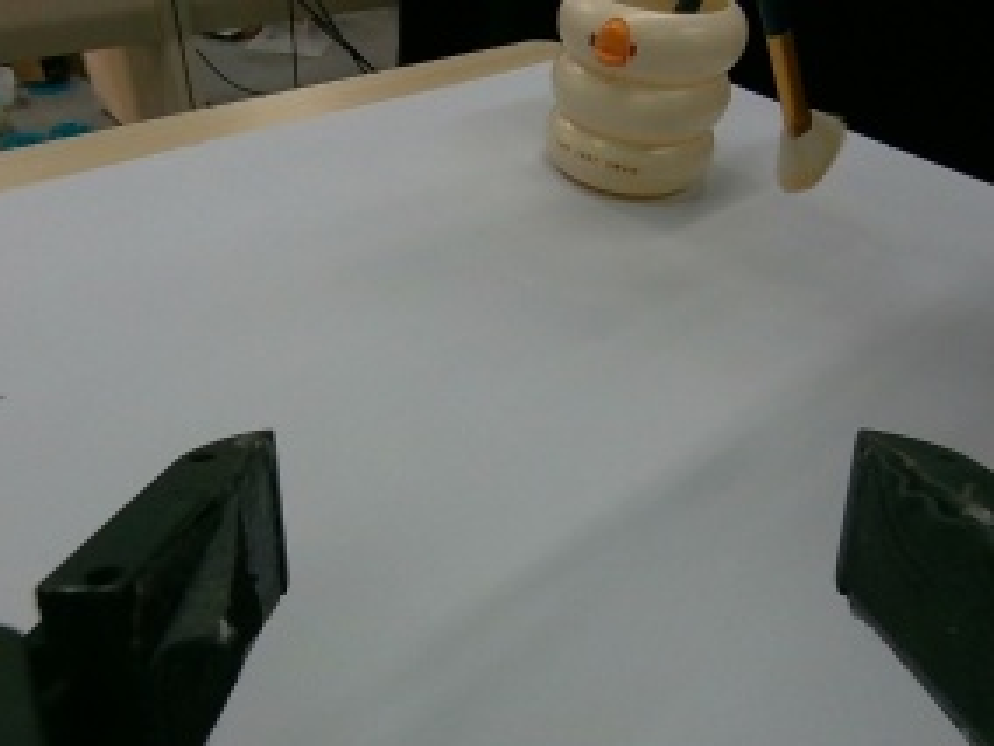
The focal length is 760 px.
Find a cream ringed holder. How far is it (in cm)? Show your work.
Position in the image: (631, 106)
Endpoints: (555, 87), (726, 103)
Apparent size = √((726 − 555)² + (103 − 87)²) = 172 px
Real size ≈ 9.5 cm
Depth = focal length × real size / apparent size = 760 × 9.5 / 172 = 42.0 cm
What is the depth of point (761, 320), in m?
0.368
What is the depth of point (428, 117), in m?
0.512
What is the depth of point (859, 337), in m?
0.366
